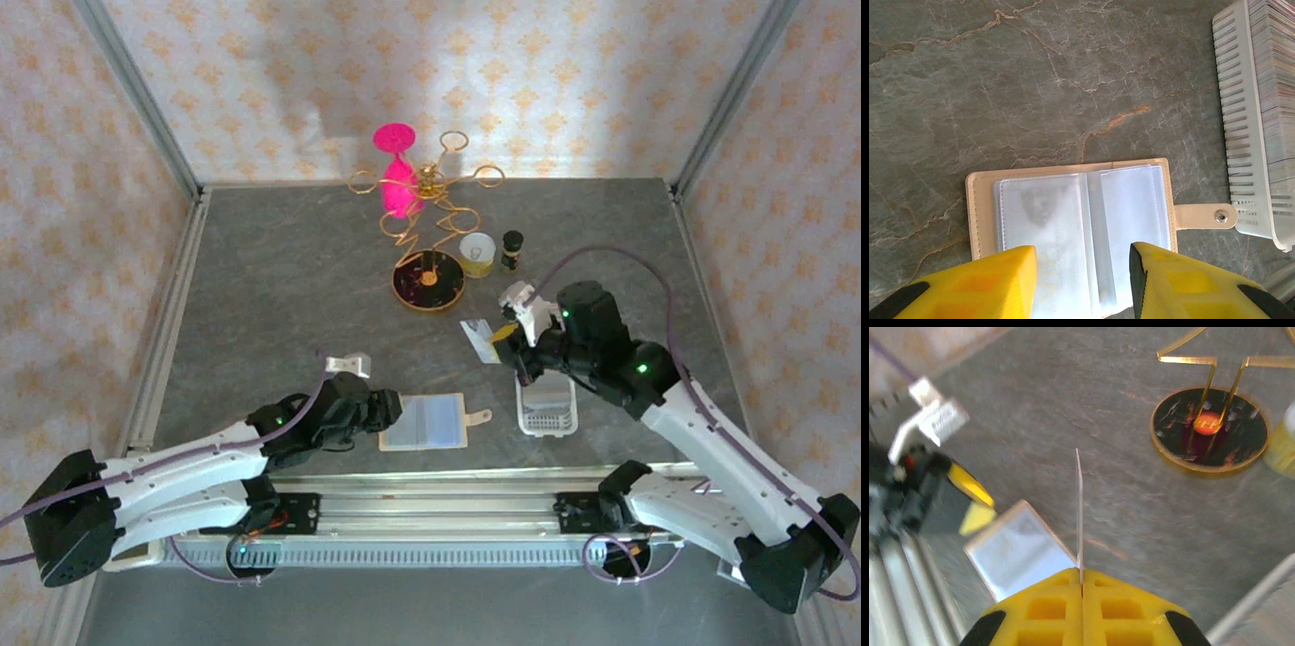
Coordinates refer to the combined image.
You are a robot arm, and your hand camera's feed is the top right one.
Q1. Find the distance between the surface at column 1217, row 41 and the camera. I need it in cm.
A1. 29.1 cm.

Q2. Which object has the greater depth, the surface at column 891, row 180 or the card holder at pixel column 1069, row 226?
A2. The card holder at pixel column 1069, row 226.

Q3. What is the depth value of the surface at column 1232, row 268, in cm?
A3. 27.0 cm.

Q4. Need depth of the surface at column 1220, row 190 from the camera. I need it in cm.
A4. 27.2 cm.

Q5. What depth would a depth sensor at the camera report for the surface at column 1269, row 32, in cm?
A5. 24.8 cm.

